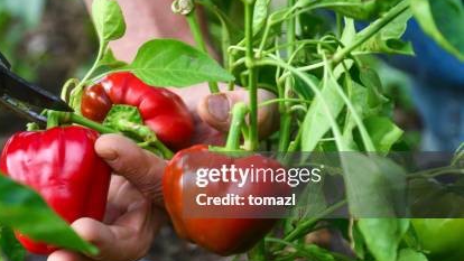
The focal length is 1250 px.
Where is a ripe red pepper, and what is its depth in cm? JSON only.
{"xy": [59, 174], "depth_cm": 79.6}
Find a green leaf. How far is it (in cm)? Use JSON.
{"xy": [5, 207], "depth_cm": 55.8}
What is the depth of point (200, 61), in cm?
74.2
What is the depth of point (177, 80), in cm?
74.7
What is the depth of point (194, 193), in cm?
74.7
